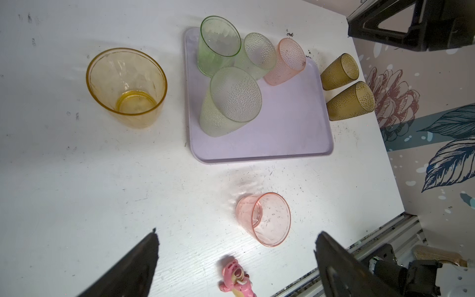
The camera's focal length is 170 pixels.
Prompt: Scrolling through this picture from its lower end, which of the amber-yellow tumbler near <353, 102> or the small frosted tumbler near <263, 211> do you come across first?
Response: The small frosted tumbler

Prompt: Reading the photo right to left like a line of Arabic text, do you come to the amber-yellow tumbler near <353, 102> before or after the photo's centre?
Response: Before

